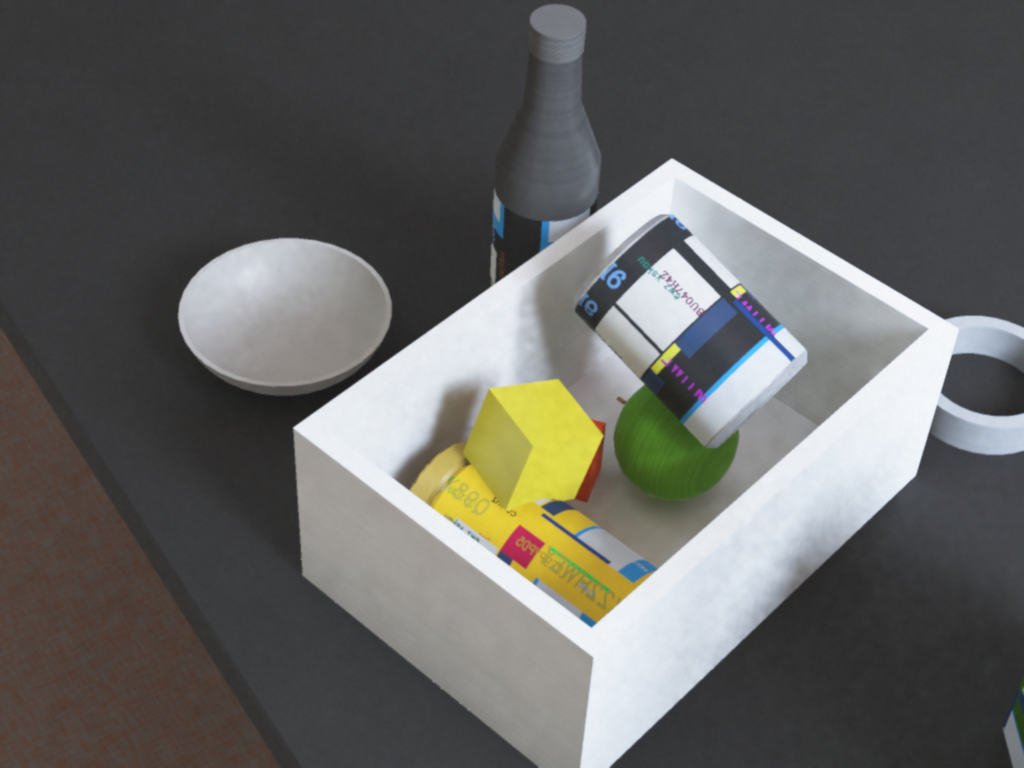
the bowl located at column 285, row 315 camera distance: 117.2cm
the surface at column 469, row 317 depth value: 101.2cm
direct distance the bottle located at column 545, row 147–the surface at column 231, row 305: 23.9cm
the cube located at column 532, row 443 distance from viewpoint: 95.9cm
